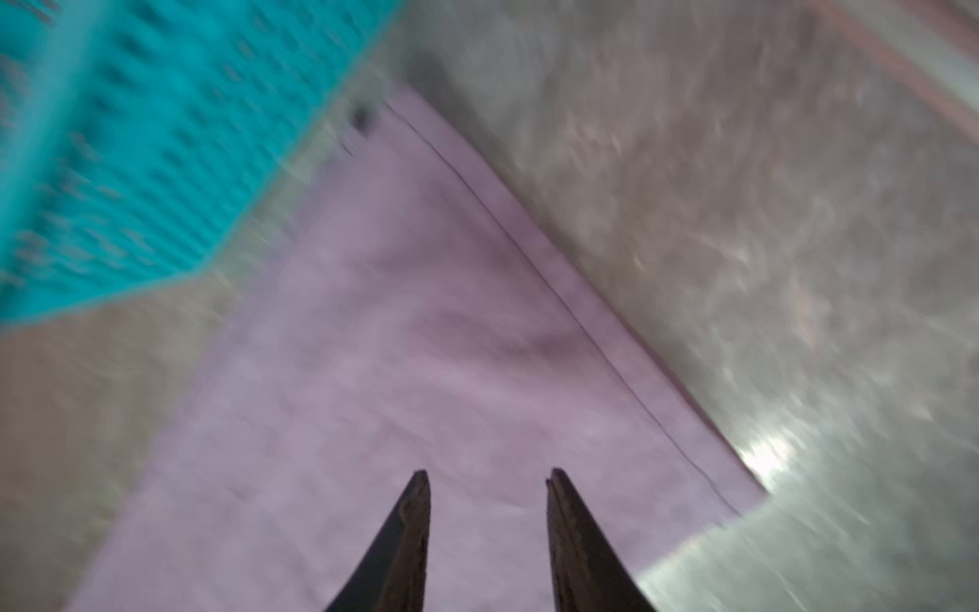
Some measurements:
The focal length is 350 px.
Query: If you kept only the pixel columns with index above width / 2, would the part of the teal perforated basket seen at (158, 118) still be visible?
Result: no
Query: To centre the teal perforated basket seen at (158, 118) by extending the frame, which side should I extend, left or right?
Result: left
